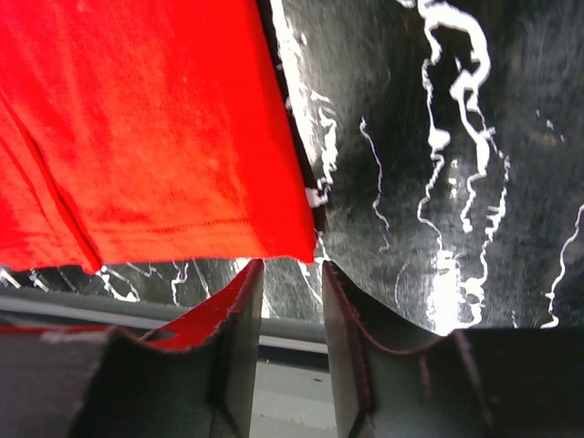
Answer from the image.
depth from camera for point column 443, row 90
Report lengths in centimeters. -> 12 centimeters
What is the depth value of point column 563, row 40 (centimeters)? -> 10 centimeters
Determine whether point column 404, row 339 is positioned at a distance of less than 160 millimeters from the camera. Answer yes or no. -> yes
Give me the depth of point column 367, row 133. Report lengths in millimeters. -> 133 millimeters
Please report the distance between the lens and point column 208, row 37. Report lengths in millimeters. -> 128 millimeters
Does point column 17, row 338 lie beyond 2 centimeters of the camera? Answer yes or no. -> yes
